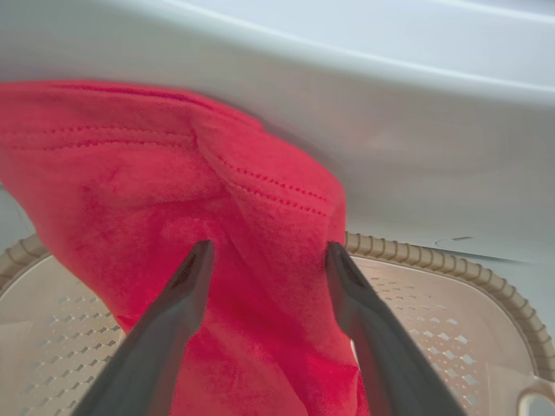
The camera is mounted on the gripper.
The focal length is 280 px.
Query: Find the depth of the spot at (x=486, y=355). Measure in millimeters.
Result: 157
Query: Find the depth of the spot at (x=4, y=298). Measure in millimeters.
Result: 114
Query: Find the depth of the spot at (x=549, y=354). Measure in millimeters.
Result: 129
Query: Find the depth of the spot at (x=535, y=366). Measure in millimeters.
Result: 134
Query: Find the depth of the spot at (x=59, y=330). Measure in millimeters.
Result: 158
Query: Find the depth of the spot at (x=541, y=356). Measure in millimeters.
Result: 130
